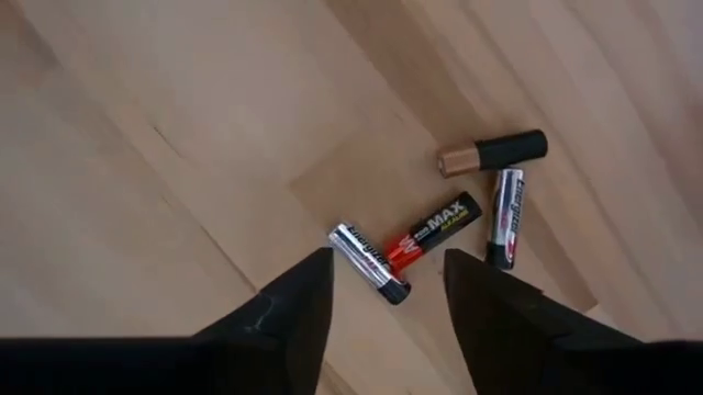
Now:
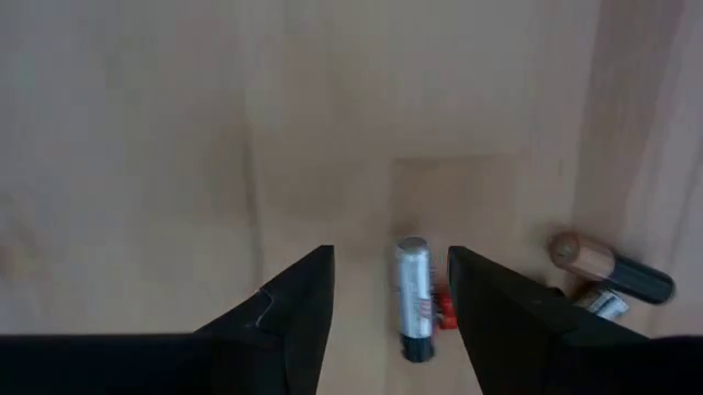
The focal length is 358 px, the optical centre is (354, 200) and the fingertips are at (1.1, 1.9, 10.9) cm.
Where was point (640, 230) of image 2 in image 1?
[495, 107]
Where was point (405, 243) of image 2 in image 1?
[333, 229]
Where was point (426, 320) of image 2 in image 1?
[379, 270]
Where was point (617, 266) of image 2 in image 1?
[482, 151]
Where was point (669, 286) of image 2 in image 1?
[541, 135]
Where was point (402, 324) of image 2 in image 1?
[372, 282]
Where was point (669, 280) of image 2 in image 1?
[536, 131]
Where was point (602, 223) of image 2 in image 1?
[460, 124]
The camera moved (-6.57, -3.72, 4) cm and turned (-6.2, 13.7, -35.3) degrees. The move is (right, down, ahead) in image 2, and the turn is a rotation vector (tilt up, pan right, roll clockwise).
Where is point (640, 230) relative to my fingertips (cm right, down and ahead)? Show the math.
In image 1: (495, 107)
Lens distortion: small
Without the rotation = (495, 107) rotated by (6.2, -13.7, 35.3) degrees = (446, 145)
Disparity in x = 446 - 640 = -194 px
Pixels from centre = 446 - 354 = 92 px
Depth = (focal length * move right - pixels from centre * move ahead) / disparity = (358 * (-6.57) - 92 * 4) / (-194) = (-2352.06 - 368) / (-194) = -2720.06 / (-194) = 14.0 cm
Right of the camera ~ 11.4 cm
Down from the camera ~ 1.2 cm
From the fingertips = (right, down, depth) - fingertips = (11.4, 1.2, 14.0) - (1.1, 1.9, 10.9) = (10.3, -0.7, 3.1) cm
Would the fingertips close on that exact spot? no
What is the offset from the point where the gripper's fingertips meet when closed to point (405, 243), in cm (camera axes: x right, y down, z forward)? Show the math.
In image 1: (333, 229)
Lens distortion: small
Without the rotation = (333, 229) rotated by (6.2, -13.7, 35.3) degrees = (248, 148)
Disparity in x = 248 - 405 = -157 px
Pixels from centre = 248 - 354 = -106 px
Depth = (focal length * move right - pixels from centre * move ahead) / disparity = (358 * (-6.57) - (-106) * 4) / (-157) = (-2352.06 - (-424)) / (-157) = -1928.06 / (-157) = 12.3 cm
Right of the camera = (x - centre x) * depth / focal length = (405 - 354) * 12.3 / 358 = 1.8 cm
Down from the camera = (y - centre y) * depth / focal length = (243 - 200) * 12.3 / 358 = 1.5 cm
From the fingertips = (right, down, depth) - fingertips = (1.8, 1.5, 12.3) - (1.1, 1.9, 10.9) = (0.7, -0.4, 1.4) cm
Would the fingertips close on that exact spot? maybe
